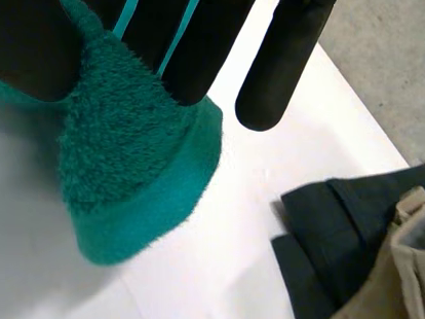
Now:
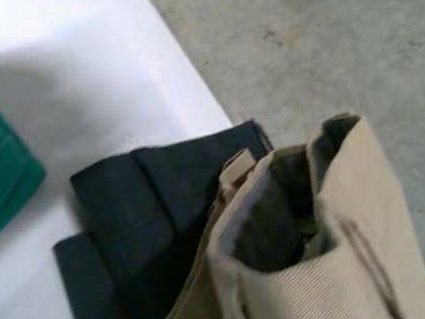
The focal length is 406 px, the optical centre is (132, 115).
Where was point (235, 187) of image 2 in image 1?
[410, 214]
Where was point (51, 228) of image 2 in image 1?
[268, 228]
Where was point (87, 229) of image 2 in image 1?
[293, 232]
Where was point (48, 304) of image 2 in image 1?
[272, 273]
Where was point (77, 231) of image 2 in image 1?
[285, 232]
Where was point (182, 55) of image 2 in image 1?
[355, 98]
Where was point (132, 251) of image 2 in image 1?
[329, 249]
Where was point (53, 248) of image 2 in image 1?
[271, 241]
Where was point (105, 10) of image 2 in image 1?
hidden
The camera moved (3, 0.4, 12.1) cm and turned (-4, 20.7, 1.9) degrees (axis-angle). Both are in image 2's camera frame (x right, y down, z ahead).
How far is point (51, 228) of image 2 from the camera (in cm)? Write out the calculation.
In image 1: (268, 228)
Lens distortion: small
Without the rotation = (268, 228) rotated by (4, -20.7, -1.9) degrees = (119, 191)
Parallax in x = 119 - 51 = 68 px
Pixels from centre = 119 - 132 = -13 px
Depth = (focal length · move right - pixels from centre · move ahead) / parallax = (406 · 3 - (-13) · 12.1) / 68 = (1218 - (-157.3)) / 68 = 1375.3 / 68 = 20.2 cm
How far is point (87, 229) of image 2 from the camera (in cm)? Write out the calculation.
In image 1: (293, 232)
Lens distortion: small
Without the rotation = (293, 232) rotated by (4, -20.7, -1.9) degrees = (140, 192)
Parallax in x = 140 - 87 = 53 px
Pixels from centre = 140 - 132 = 8 px
Depth = (focal length · move right - pixels from centre · move ahead) / parallax = (406 · 3 - 8 · 12.1) / 53 = (1218 - 96.8) / 53 = 1121.2 / 53 = 21.2 cm
